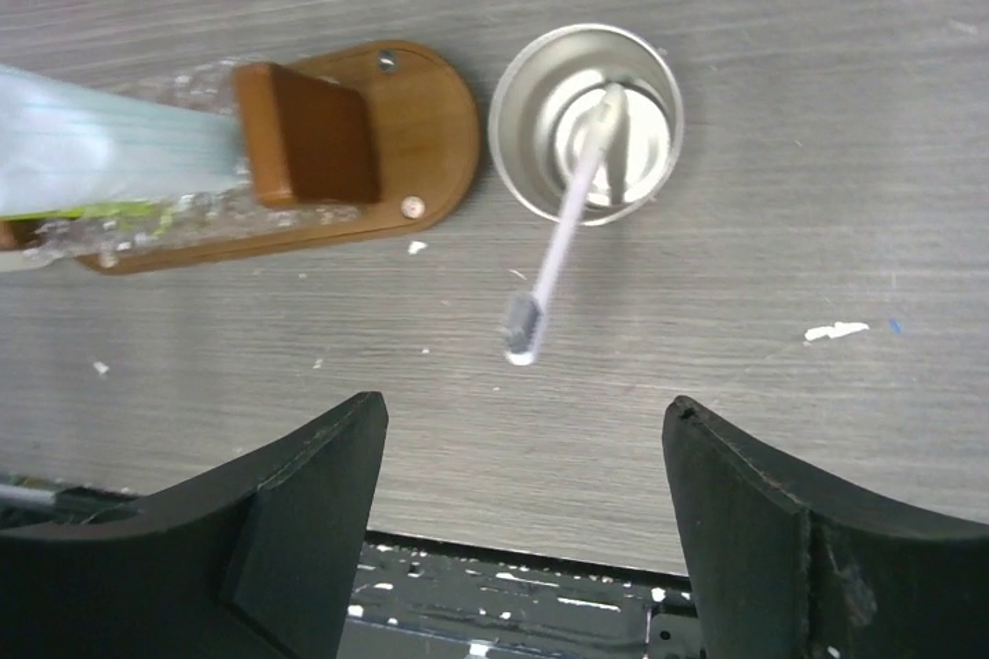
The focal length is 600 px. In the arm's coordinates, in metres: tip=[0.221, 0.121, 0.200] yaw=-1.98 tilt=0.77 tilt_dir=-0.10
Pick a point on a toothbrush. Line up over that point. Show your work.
Toothbrush: pixel (528, 312)
Going straight down, the gripper lands at: (621, 318)
Gap right in the picture ~ -0.011 m
Gap up in the picture ~ 0.019 m
Picture right, in the arm's axes = (cos(yaw), sin(yaw)) = (cos(-1.98), sin(-1.98)) = (-0.398, -0.917)
Picture up, in the arm's axes = (-sin(yaw), cos(yaw)) = (0.917, -0.398)
Move = gap right * picture right + gap up * picture up = -0.011 * (-0.398, -0.917) + 0.019 * (0.917, -0.398) = (0.022, 0.003) m
Target = tip + move = (0.221, 0.121) + (0.022, 0.003) = (0.243, 0.124) m
Distance to move = sqrt(0.022**2 + 0.003**2) = 0.022 m
Lined up before the move (within 0.02 m)? 0.022 >= 0.02, so no
